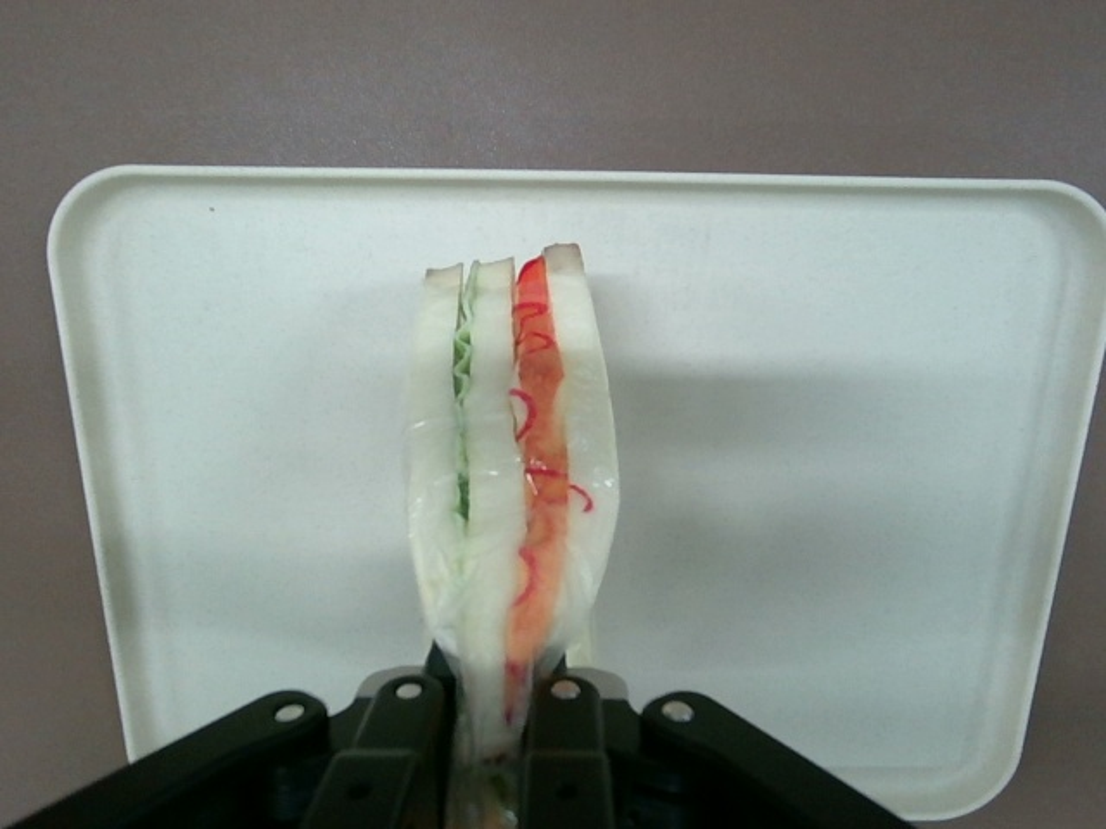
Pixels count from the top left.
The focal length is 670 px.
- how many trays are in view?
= There is one tray.
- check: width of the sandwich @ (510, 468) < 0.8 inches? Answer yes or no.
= No.
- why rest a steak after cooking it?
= so it keeps its juices when cut
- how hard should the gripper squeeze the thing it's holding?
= gently, it's soft and squashes easily
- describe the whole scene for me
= A black gripper is pinching one end of a wrapped sandwich with green and orange-red fillings between white bread. Behind it is a white rectangular tray with rounded corners, otherwise empty. The tray sits on a plain brownish-grey surface.
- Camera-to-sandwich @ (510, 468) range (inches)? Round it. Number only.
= 5
